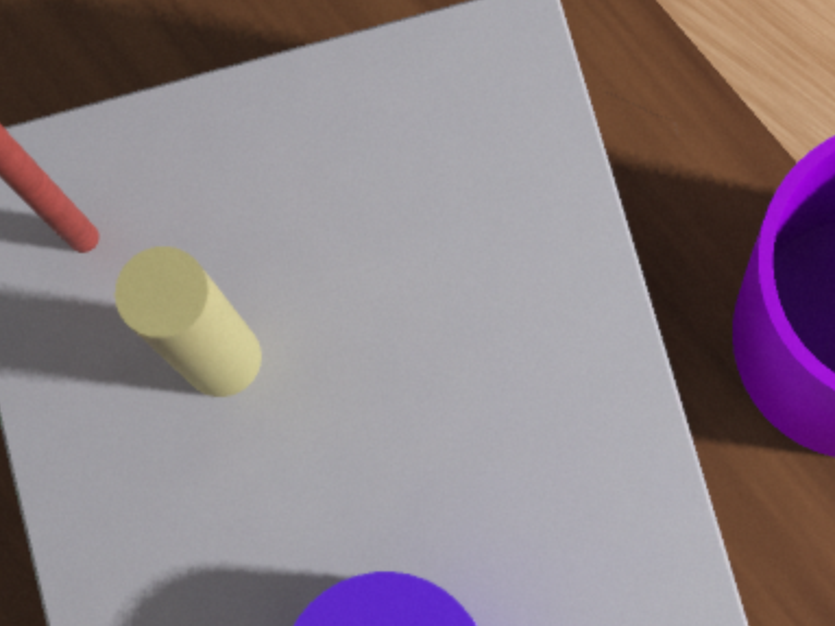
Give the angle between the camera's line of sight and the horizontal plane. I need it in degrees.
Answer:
78 degrees.
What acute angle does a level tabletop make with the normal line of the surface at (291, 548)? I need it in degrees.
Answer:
90 degrees.
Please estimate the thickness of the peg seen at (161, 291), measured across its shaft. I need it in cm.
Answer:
1.1 centimeters.
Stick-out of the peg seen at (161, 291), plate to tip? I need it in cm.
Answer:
4.4 centimeters.
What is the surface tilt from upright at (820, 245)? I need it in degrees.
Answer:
90 degrees.
